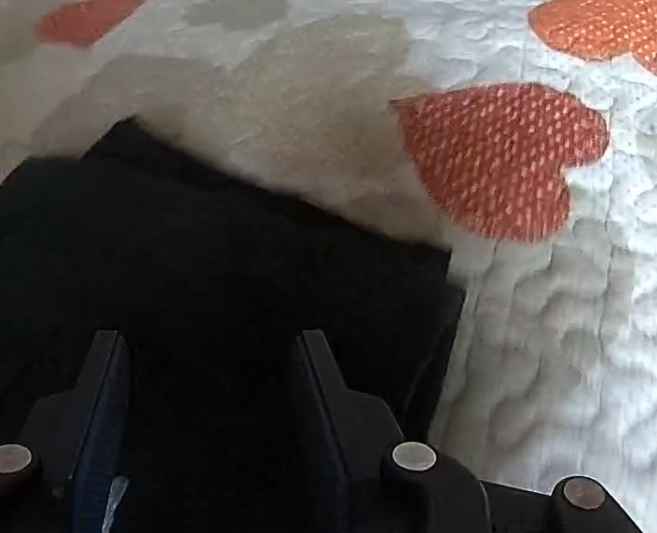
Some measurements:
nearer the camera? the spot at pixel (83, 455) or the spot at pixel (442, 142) spot at pixel (83, 455)
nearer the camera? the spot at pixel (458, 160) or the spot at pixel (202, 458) spot at pixel (202, 458)
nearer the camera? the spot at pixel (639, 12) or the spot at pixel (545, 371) spot at pixel (545, 371)
